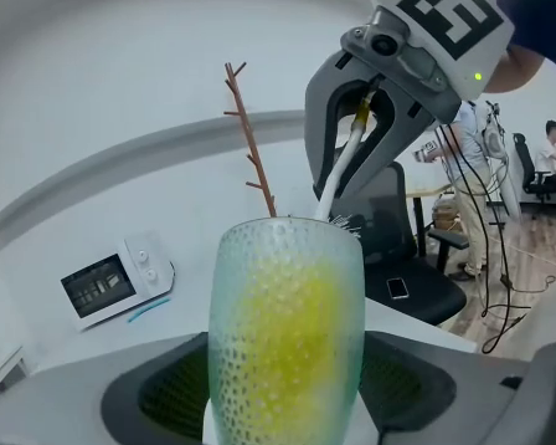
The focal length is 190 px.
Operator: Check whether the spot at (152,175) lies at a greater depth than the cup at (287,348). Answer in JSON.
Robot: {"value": true}
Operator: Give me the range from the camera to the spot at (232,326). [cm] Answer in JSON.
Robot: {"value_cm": 6.2}
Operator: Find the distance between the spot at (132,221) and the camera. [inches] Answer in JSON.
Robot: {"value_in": 35.1}
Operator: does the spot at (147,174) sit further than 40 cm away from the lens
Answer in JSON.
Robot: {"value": true}
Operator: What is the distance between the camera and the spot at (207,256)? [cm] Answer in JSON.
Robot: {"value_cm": 104.6}
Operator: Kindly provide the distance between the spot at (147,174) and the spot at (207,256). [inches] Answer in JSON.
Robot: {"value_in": 22.8}
